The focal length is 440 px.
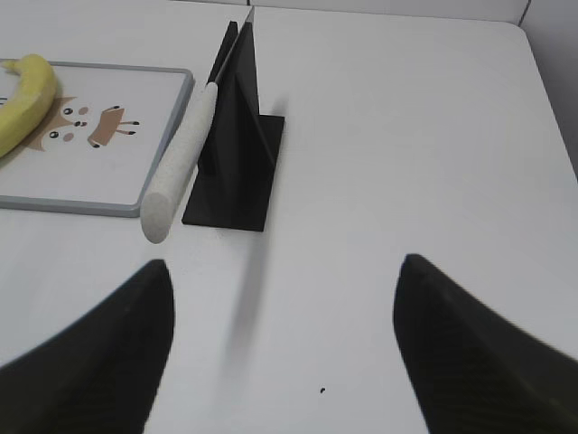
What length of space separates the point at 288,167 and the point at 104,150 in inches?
7.60

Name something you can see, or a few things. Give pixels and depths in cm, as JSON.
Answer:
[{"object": "black stand", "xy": [237, 173], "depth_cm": 40.7}]

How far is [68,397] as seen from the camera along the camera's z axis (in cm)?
6.5

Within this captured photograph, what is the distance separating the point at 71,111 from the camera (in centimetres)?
50.0

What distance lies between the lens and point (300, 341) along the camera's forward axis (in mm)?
349

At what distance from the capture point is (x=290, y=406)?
32.1cm

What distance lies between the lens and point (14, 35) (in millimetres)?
596

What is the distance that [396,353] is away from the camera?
1.124 ft

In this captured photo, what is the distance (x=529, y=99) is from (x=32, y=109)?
547 millimetres

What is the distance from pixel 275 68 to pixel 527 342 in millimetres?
517

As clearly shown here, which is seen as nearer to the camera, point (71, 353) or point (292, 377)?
point (71, 353)

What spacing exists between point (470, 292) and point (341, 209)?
0.133 m

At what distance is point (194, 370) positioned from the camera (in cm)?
33.6

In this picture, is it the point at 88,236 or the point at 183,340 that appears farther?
the point at 88,236

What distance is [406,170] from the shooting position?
0.453 meters

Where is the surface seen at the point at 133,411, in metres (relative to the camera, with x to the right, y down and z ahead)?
(-0.033, 0.044, 0.093)

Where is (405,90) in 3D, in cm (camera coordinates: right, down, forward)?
(13.5, -13.0, 52.6)

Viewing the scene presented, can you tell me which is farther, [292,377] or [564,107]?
[564,107]
